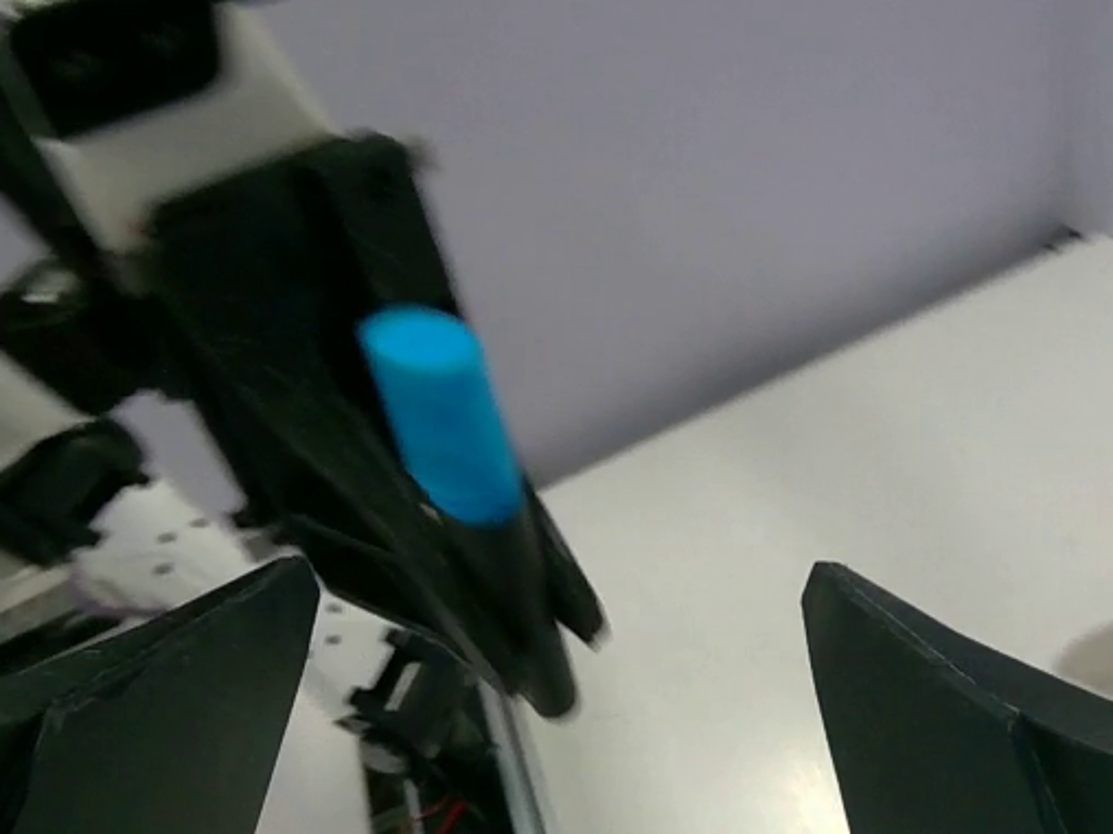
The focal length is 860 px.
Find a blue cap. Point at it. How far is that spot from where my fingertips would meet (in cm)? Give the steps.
Where the fingertips would meet: at (554, 579), depth: about 14.9 cm
Blue cap: at (426, 355), depth: about 14.3 cm
Ahead = object depth - fingertip depth = 14.3 - 14.9 = -0.6 cm
Right of the fingertips: about -2.1 cm
Down from the fingertips: about -3.8 cm
Distance = sqrt(ahead^2 + right^2 + down^2) = sqrt((-0.6)^2 + (-2.1)^2 + (-3.8)^2) = 4.4 cm
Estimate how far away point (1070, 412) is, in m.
0.720
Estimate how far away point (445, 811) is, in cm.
64.3
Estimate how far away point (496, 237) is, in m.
0.741
